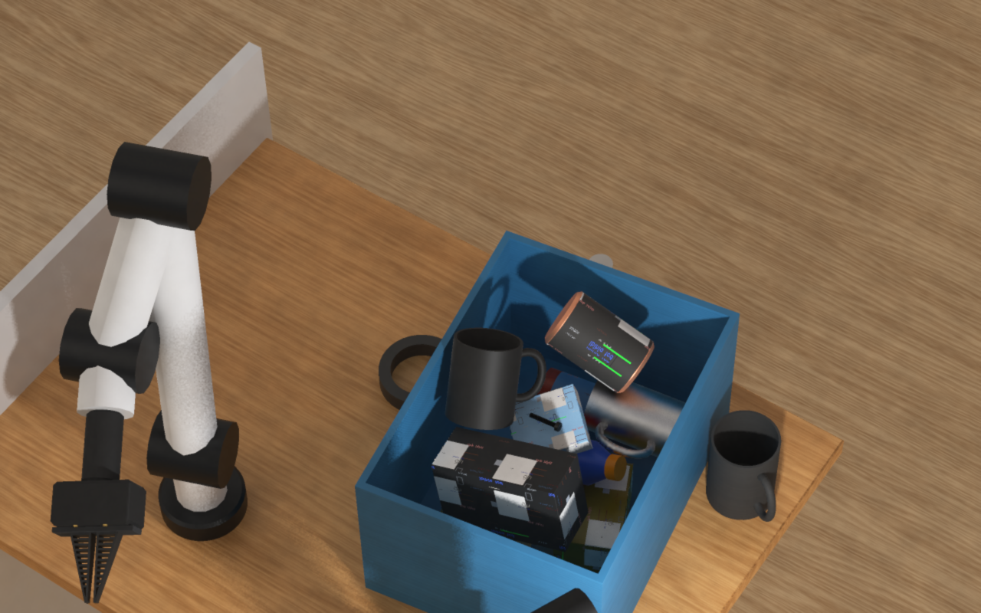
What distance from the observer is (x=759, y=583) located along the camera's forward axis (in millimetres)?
4003

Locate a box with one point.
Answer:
[511,487]

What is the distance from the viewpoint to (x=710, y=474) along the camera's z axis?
9.783 ft

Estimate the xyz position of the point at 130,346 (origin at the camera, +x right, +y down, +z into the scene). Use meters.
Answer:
(-0.385, 0.043, 2.682)

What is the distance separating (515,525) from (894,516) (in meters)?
1.372

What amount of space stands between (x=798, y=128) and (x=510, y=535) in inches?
74.08

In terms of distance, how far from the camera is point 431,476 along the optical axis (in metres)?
3.032

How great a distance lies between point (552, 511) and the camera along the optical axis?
281.2cm

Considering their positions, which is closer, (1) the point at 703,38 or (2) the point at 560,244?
(2) the point at 560,244

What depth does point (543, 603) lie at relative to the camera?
9.179ft

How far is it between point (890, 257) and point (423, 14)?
102.1 cm

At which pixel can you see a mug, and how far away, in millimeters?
(743, 466), 2921 millimeters

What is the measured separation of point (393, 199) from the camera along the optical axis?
14.740ft

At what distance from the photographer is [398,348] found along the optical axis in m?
3.142

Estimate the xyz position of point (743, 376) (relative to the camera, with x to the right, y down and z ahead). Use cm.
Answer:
(42.9, 11.9, 424.8)

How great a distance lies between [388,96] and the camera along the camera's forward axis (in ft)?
15.228

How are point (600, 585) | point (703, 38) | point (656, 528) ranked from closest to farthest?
1. point (600, 585)
2. point (656, 528)
3. point (703, 38)

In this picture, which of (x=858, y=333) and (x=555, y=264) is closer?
(x=555, y=264)

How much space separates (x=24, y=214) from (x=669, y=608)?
193.6cm
